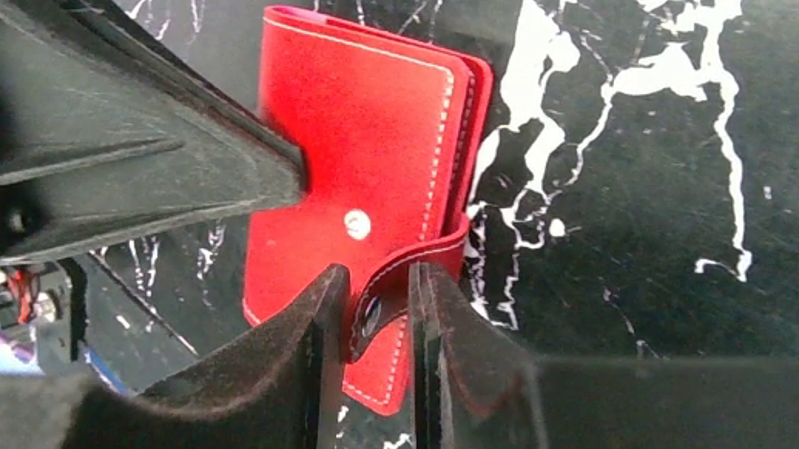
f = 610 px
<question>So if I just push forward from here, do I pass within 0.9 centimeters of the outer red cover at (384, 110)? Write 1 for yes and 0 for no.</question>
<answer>0</answer>
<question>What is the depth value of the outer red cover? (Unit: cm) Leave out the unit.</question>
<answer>15.5</answer>
